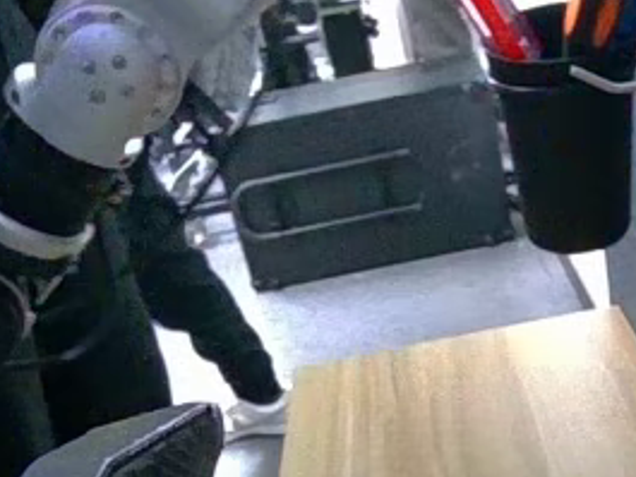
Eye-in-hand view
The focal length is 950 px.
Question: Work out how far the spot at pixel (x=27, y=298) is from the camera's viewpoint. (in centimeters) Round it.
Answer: Around 44 centimeters.

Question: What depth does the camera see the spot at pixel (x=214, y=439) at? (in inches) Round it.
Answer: Depth: 4 inches.

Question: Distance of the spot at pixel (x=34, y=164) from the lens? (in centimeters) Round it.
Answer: Roughly 42 centimeters from the viewpoint.

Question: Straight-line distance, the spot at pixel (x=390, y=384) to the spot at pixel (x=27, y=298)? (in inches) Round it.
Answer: I get 15 inches.

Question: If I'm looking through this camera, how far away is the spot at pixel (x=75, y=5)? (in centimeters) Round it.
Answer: Somewhere near 40 centimeters.

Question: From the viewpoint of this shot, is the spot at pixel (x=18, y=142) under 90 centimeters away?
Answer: yes

